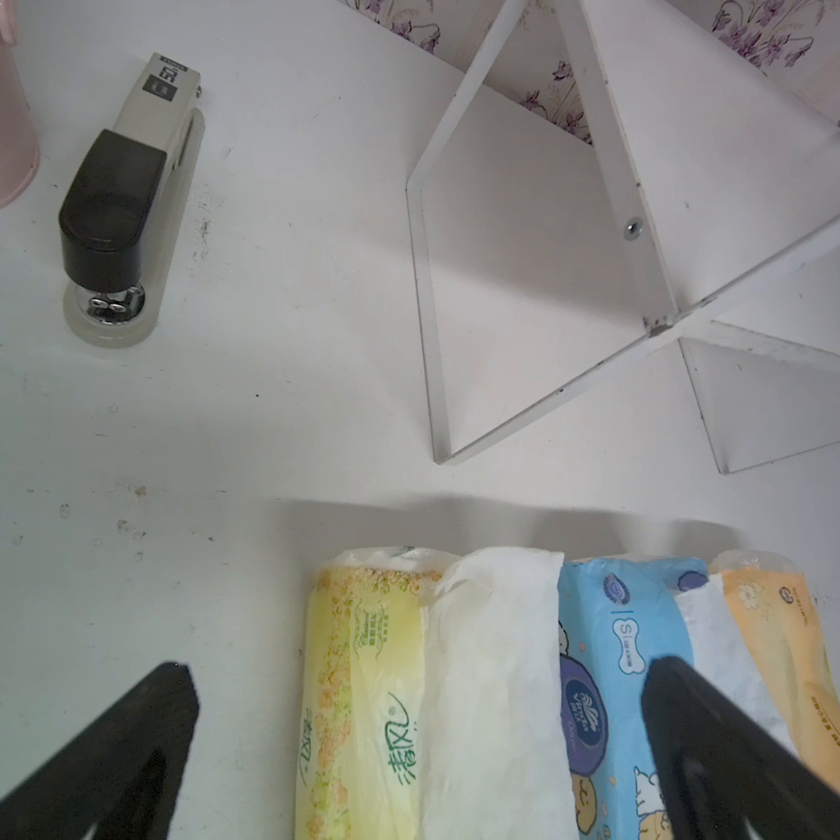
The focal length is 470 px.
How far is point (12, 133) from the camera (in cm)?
20.6
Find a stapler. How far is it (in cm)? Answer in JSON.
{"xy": [121, 214], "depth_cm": 18.8}
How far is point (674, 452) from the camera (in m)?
0.392
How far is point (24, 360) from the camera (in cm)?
20.4
